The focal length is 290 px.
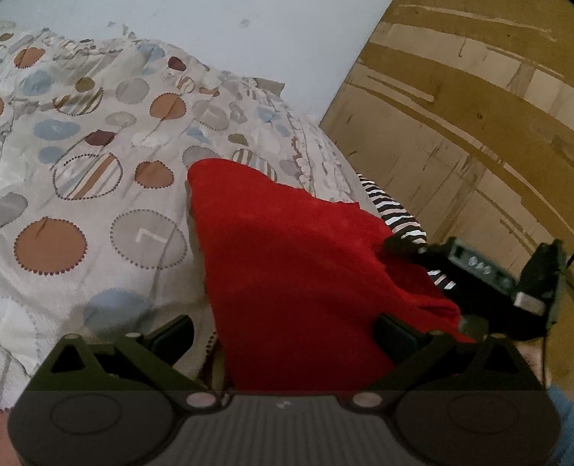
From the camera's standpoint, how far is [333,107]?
1364mm

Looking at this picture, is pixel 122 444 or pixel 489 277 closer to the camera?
pixel 122 444

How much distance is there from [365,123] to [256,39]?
0.639 metres

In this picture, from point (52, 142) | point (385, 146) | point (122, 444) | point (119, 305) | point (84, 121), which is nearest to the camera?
point (122, 444)

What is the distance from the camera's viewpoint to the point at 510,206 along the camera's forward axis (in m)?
0.598

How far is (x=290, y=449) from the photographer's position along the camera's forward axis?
0.133 feet

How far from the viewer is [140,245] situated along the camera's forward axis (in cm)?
20.8

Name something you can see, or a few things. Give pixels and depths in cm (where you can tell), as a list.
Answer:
- brown wooden panel (472, 130): 71.7 cm
- red garment (293, 267)

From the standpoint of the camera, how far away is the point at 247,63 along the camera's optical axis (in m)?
1.142

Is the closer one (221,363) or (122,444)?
(122,444)

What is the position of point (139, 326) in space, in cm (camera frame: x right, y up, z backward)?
(-9.5, -5.9, -15.7)

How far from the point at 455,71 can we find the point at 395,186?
517mm

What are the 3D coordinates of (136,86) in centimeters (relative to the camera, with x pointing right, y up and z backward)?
(-23.4, 23.5, -35.6)

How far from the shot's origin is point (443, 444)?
0.036 metres

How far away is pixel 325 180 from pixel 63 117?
1.437 ft

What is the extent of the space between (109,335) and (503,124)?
3.225 ft

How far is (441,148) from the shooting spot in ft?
2.683

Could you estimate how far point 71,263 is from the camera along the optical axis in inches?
6.27
